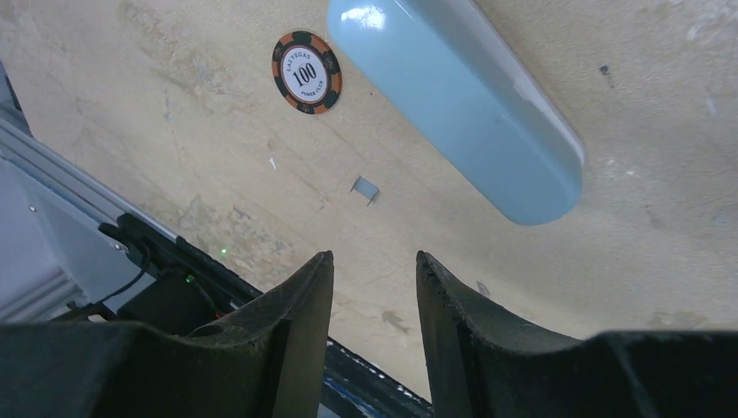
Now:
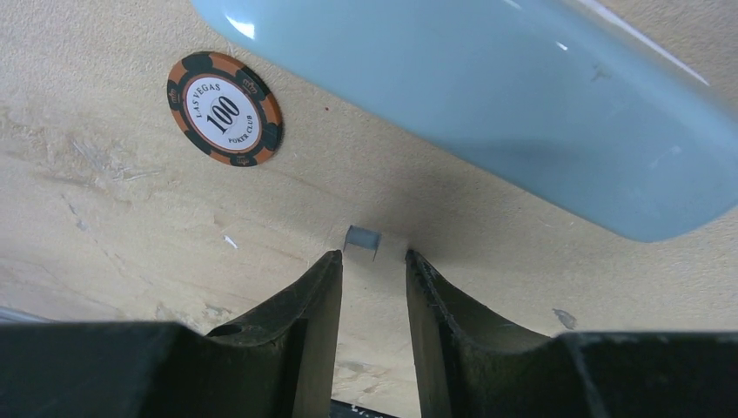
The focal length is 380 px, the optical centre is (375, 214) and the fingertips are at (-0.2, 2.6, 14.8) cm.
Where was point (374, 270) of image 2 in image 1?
[365, 215]
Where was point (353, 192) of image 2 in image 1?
[369, 154]
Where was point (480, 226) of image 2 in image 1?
[443, 204]
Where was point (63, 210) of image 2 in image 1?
[160, 101]
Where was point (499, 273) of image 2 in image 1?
[448, 243]
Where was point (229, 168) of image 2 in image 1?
[294, 110]
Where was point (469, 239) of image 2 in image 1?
[435, 211]
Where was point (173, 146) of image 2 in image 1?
[261, 84]
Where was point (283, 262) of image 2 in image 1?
[304, 190]
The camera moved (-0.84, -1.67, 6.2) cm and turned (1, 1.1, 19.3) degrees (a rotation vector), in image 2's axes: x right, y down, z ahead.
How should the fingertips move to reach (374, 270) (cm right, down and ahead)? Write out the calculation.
Match in image 1: (365, 215)
Lens distortion: small
Corrected for the turn = (365, 215) rotated by (-1, -1.1, -19.3) degrees = (360, 226)
Disparity in y = 226 − 270 = -44 px
Pixels from centre = 226 − 214 = 12 px
Depth = (focal length × move down − pixels from centre × move ahead) ÷ disparity = (380 × (-1.67) − 12 × 6.2) ÷ (-44) = (-634.6 − 74.4) ÷ (-44) = -709 ÷ (-44) = 16.1 cm
Right of the camera = (x − centre x) × depth ÷ focal length = (374 − 375) × 16.1 ÷ 380 = 0.0 cm
Down from the camera = (y − centre y) × depth ÷ focal length = (270 − 214) × 16.1 ÷ 380 = 2.4 cm
Offset = (right, down, depth) − fingertips = (0.0, 2.4, 16.1) − (-0.2, 2.6, 14.8) = (0.2, -0.2, 1.3) cm
Between the fingers? maybe
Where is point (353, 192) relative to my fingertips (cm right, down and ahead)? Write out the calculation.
Match in image 1: (369, 154)
Lens distortion: small
Corrected for the turn = (369, 154) rotated by (-1, -1.1, -19.3) degrees = (343, 167)
Disparity in y = 167 − 192 = -25 px
Pixels from centre = 167 − 214 = -47 px
Depth = (focal length × move down − pixels from centre × move ahead) ÷ disparity = (380 × (-1.67) − (-47) × 6.2) ÷ (-25) = (-634.6 − (-291.4)) ÷ (-25) = -343.2 ÷ (-25) = 13.7 cm
Right of the camera = (x − centre x) × depth ÷ focal length = (353 − 375) × 13.7 ÷ 380 = -0.8 cm
Down from the camera = (y − centre y) × depth ÷ focal length = (192 − 214) × 13.7 ÷ 380 = -0.8 cm
Offset = (right, down, depth) − fingertips = (-0.8, -0.8, 13.7) − (-0.2, 2.6, 14.8) = (-0.6, -3.4, -1.1) cm
Between the fingers? no
